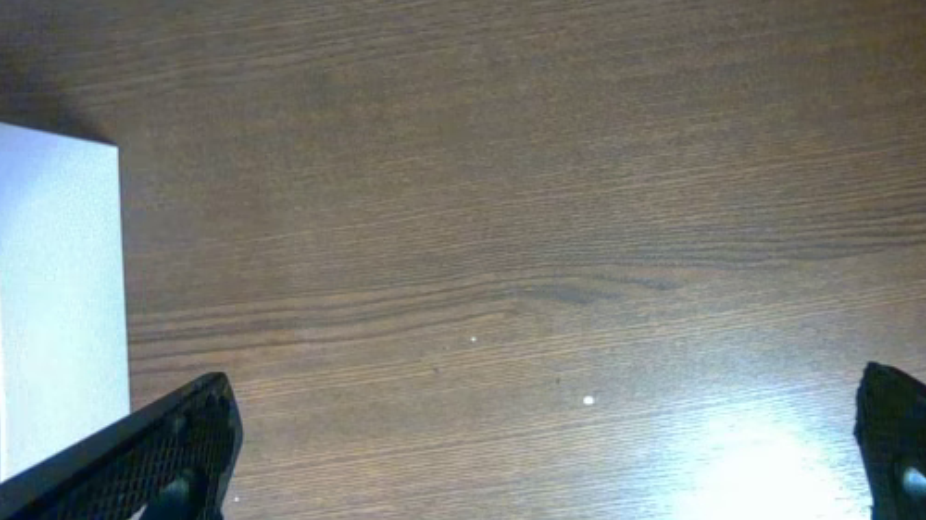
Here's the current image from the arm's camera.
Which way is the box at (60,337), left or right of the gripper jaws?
Left!
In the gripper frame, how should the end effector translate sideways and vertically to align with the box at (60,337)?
It's 240 millimeters to the left and 126 millimeters down.
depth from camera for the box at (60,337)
Depth: 305 millimeters.
